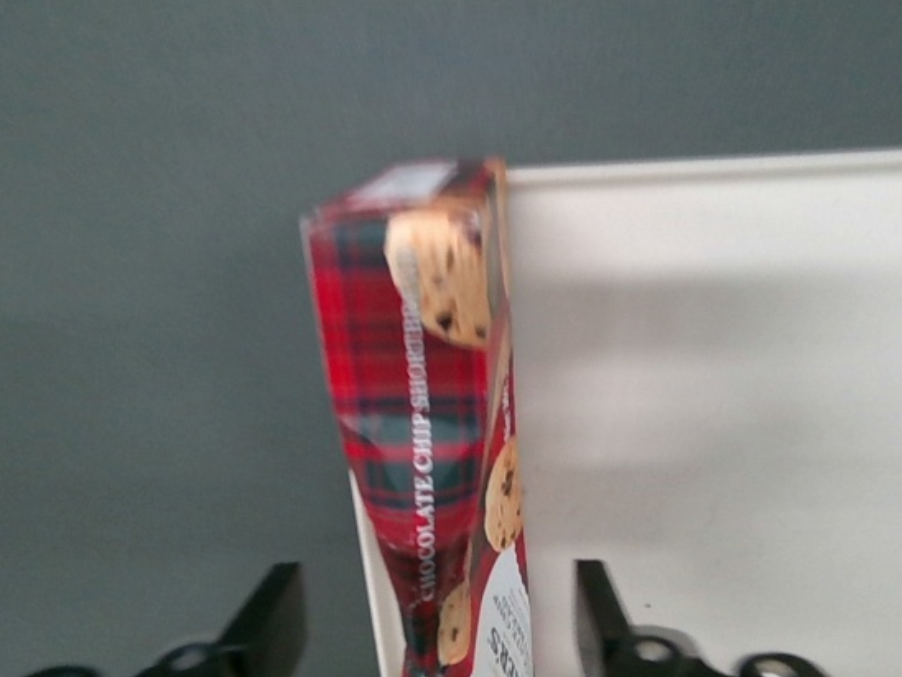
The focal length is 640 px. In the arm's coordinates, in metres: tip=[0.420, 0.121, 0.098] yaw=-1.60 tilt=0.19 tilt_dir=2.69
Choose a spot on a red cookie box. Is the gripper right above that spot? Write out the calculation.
Red cookie box: at (435, 465)
Going straight down, the gripper lands at: (432, 577)
Gap right in the picture ≈ 0.008 m
Gap up in the picture ≈ 0.053 m
Picture right, in the arm's axes = (cos(yaw), sin(yaw)) = (cos(-1.60), sin(-1.60)) = (-0.029, -1.000)
Picture up, in the arm's axes = (-sin(yaw), cos(yaw)) = (1.000, -0.029)
Move = gap right · picture right + gap up · picture up = 0.008 · (-0.029, -1.000) + 0.053 · (1.000, -0.029) = (0.053, -0.010) m
Goal = tip + move = (0.420, 0.121) + (0.053, -0.010) = (0.473, 0.111) m
Length of the move = √(0.053² + (-0.010)²) = 0.054 m
Lined up (within 0.02 m)? 0.054 ≥ 0.02, so no
